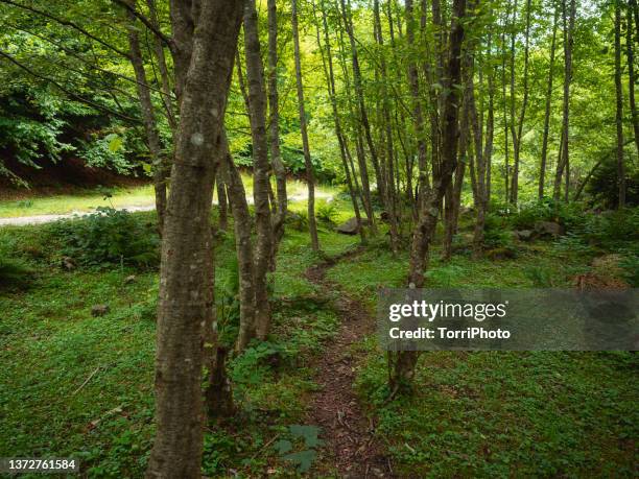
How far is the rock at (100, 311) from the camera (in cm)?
713.3
